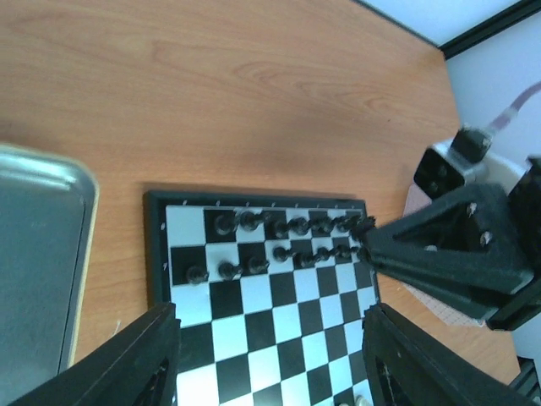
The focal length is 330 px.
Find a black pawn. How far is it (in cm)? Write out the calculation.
Position in the image: (196, 274)
Edge pixels: (186, 275), (208, 275)
Size in pixels = 208 − 186 = 22 px
Real size ≈ 1.7 cm
Distance from the camera = focal length × real size / size in pixels = 330 × 1.7 / 22 = 25.5 cm
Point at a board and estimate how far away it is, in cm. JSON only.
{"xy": [271, 337], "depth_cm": 30.2}
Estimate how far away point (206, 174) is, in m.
0.317
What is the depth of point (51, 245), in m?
0.227
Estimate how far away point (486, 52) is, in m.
0.746
